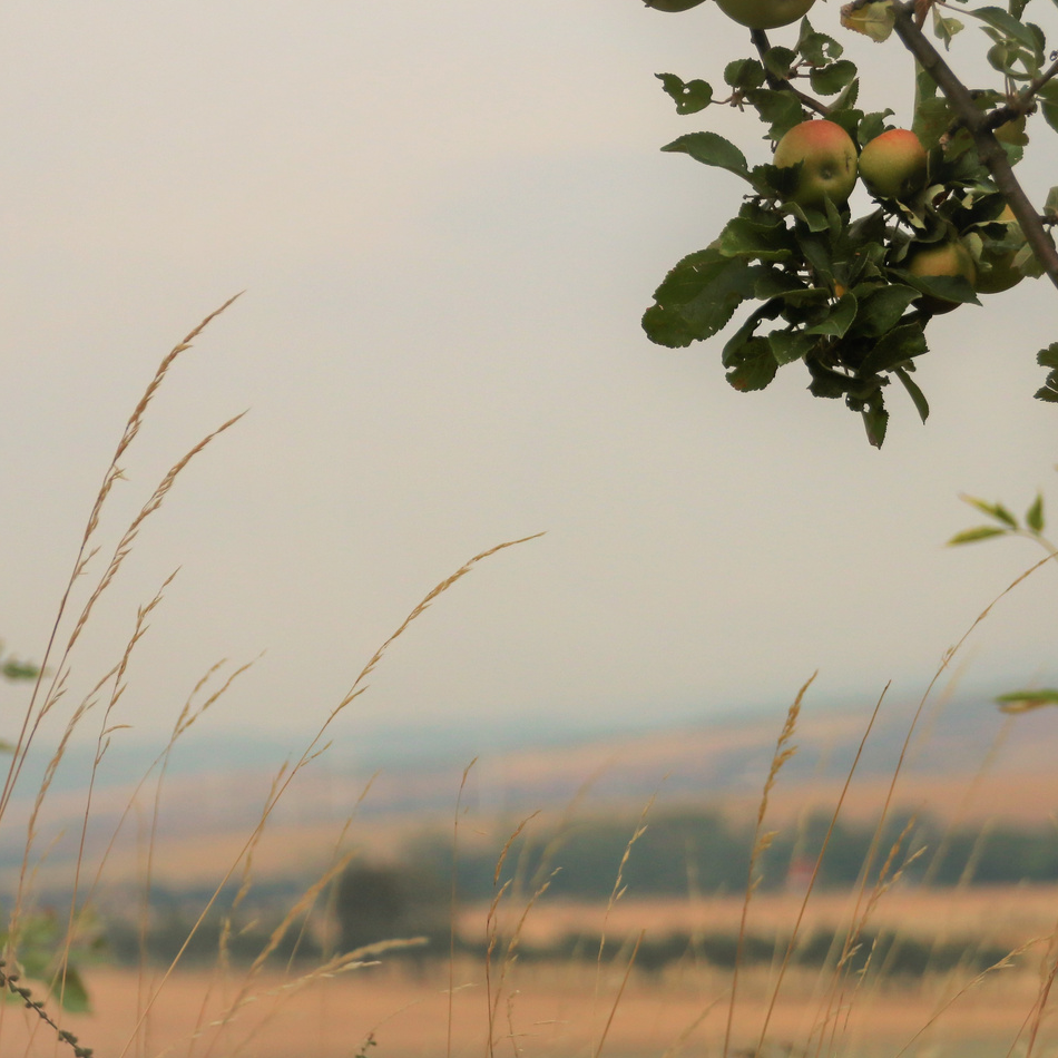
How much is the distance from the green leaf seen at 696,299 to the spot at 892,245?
approximately 11.2 centimeters
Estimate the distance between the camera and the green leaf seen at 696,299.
approximately 91.9 centimeters
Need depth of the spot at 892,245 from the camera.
approximately 94.1 centimeters
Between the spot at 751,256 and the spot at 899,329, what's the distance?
approximately 8.7 centimeters
